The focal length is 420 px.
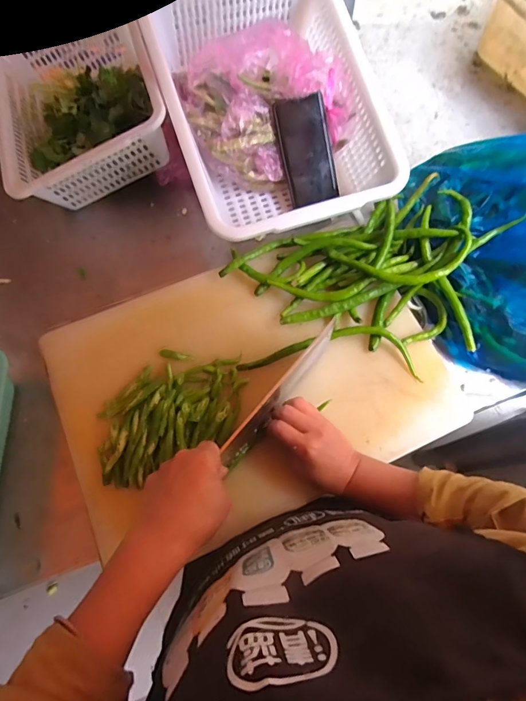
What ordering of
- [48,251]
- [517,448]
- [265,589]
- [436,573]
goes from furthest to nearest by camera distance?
[517,448] → [48,251] → [265,589] → [436,573]

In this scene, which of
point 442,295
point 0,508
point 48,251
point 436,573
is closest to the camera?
point 436,573

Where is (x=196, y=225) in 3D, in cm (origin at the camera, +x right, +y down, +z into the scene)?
(-10.8, -20.2, 67.3)

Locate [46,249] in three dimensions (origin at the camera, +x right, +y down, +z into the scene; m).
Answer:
(-0.339, -0.158, 0.651)

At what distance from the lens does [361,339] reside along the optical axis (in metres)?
0.572

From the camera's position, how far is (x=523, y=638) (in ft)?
0.581

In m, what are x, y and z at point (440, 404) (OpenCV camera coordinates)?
(0.236, 0.071, 0.551)

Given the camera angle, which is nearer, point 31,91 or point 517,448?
point 31,91

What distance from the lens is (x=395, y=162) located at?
0.585 metres

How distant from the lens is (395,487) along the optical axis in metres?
0.440

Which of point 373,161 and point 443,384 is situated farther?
point 373,161

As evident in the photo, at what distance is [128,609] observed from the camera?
0.299m

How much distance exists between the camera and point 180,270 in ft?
2.156

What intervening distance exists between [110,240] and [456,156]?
0.539m

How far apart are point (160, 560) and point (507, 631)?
0.769 ft

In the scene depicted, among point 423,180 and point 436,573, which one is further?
point 423,180

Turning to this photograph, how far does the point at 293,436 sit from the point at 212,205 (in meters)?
0.312

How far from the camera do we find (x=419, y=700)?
168 millimetres

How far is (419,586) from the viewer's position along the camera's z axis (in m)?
0.224

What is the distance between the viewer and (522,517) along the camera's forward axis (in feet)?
1.151

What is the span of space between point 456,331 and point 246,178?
0.385m

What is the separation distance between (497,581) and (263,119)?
0.618 meters

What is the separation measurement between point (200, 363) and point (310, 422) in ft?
0.575
